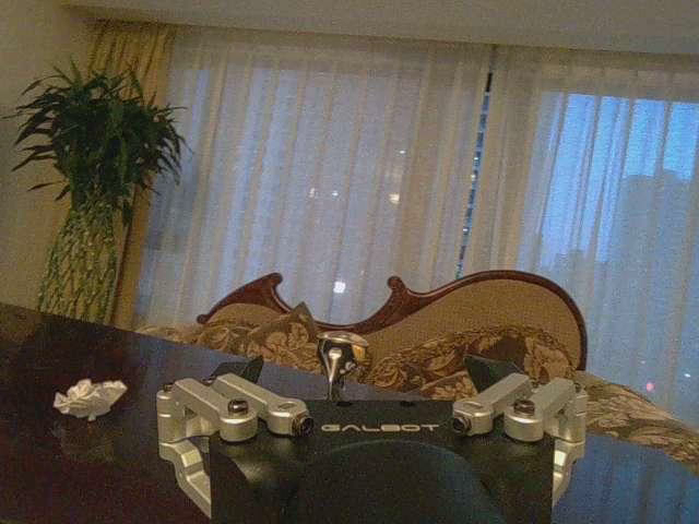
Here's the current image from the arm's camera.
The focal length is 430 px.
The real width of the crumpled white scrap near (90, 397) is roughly 3.4 centimetres.
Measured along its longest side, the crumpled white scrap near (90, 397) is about 5.2 centimetres.
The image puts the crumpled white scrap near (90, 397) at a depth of 36.0 centimetres.
